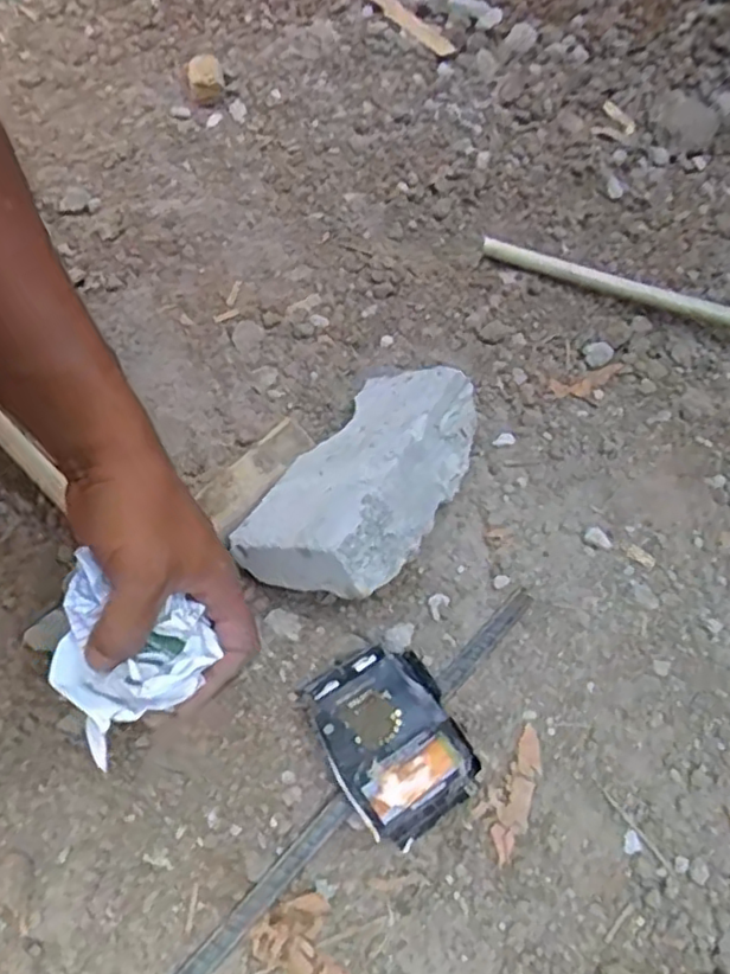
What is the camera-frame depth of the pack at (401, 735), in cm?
47.4
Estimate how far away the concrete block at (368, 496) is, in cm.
54.2
